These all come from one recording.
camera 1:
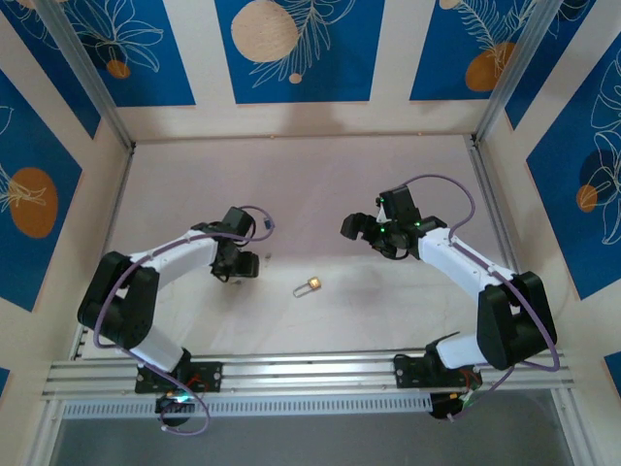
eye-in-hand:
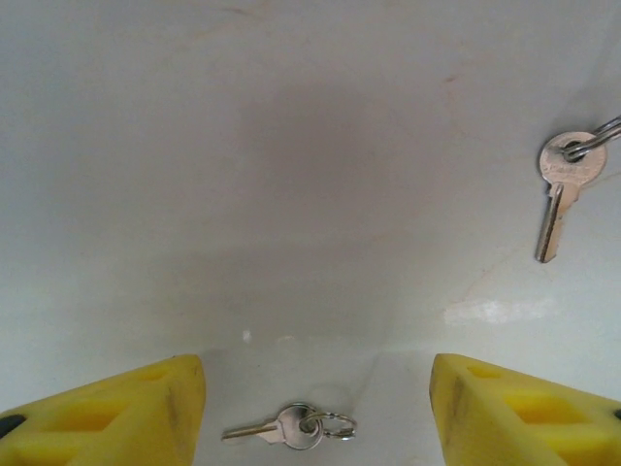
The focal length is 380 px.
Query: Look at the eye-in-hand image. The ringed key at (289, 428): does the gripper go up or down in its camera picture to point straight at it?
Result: down
